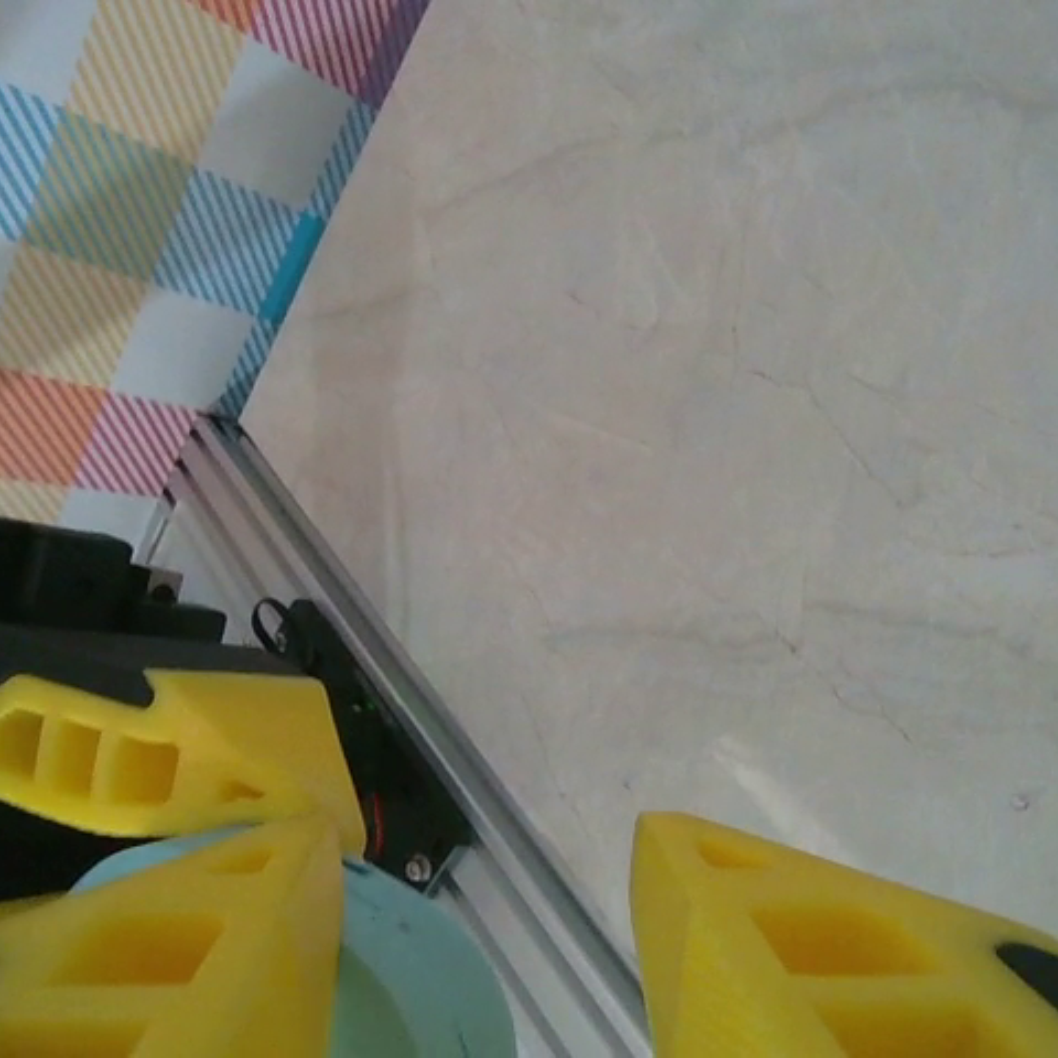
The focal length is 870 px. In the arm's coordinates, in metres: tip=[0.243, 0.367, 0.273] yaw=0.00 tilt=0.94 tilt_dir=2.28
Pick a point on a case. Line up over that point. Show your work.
Case: pixel (417, 1001)
Where the gripper would land: (1014, 751)
Offset right in the image ~ -0.009 m
Offset up in the image ~ -0.016 m
Image right, in the arm's axes = (cos(yaw), sin(yaw)) = (cos(0.00), sin(0.00)) = (1.000, 0.000)
Image up, in the arm's axes = (-sin(yaw), cos(yaw)) = (0.000, 1.000)
Move = offset right * image right + offset up * image up = -0.009 * (1.000, 0.000) + (-0.016) * (0.000, 1.000) = (-0.009, -0.016) m
Goal = tip + move = (0.243, 0.367) + (-0.009, -0.016) = (0.234, 0.351) m
Length of the move = sqrt((-0.009)**2 + (-0.016)**2) = 0.018 m
Lined up already (within 0.02 m)? 0.018 < 0.02, so yes
